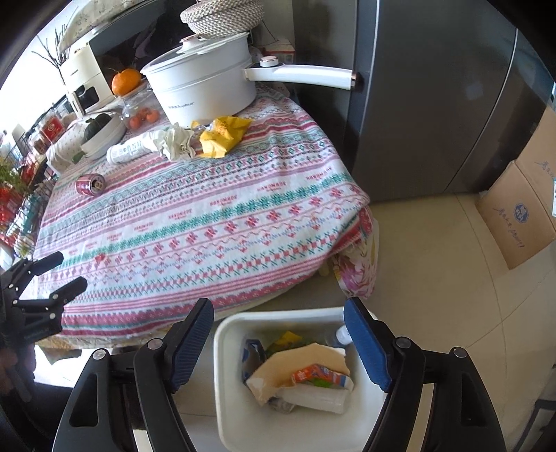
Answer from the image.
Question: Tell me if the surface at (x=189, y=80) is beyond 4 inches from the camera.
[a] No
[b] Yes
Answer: b

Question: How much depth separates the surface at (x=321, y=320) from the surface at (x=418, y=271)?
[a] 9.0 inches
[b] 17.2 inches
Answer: a

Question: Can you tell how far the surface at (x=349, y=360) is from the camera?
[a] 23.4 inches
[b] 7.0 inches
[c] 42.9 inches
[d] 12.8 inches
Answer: d

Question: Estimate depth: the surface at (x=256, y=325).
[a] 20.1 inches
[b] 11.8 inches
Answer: b

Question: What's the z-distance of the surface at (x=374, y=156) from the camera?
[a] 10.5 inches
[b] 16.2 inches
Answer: b

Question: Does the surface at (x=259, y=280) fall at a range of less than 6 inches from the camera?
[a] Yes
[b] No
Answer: b

